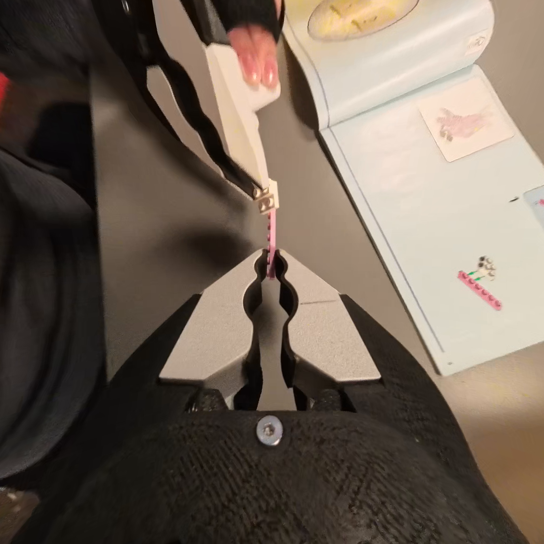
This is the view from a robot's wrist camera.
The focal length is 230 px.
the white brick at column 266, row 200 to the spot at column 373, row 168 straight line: 9 centimetres.
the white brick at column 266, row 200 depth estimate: 14 centimetres.
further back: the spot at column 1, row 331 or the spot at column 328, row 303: The spot at column 1, row 331.
